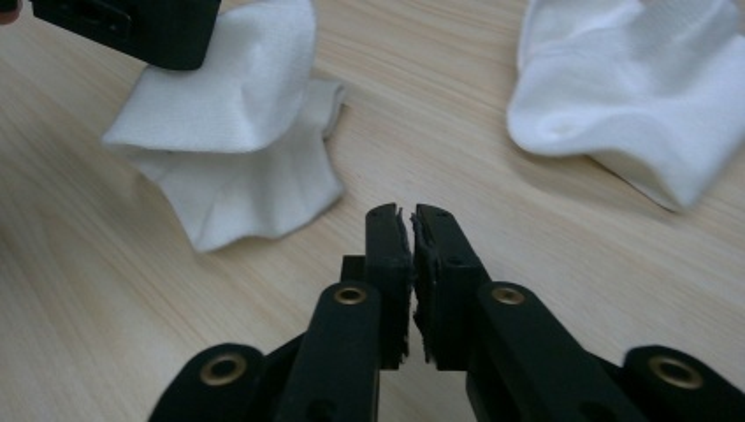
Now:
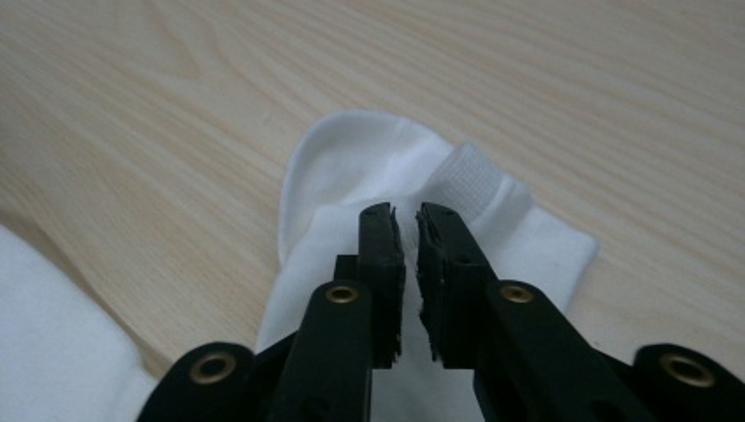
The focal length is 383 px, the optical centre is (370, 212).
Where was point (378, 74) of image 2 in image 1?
out of view
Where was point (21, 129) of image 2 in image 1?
hidden
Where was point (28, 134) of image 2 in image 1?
hidden
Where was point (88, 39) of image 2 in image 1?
out of view
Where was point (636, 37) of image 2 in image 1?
out of view
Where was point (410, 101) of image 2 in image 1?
out of view
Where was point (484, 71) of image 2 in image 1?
out of view
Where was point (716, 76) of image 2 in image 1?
out of view
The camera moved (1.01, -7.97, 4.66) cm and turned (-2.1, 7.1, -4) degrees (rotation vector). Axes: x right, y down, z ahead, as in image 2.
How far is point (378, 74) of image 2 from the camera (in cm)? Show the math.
Same point in image 1: out of view, so can't triangulate
Estimated depth ≈ 17.1 cm
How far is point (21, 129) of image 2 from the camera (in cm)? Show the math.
Same point in image 1: hidden, so can't triangulate
Estimated depth ≈ 15.2 cm
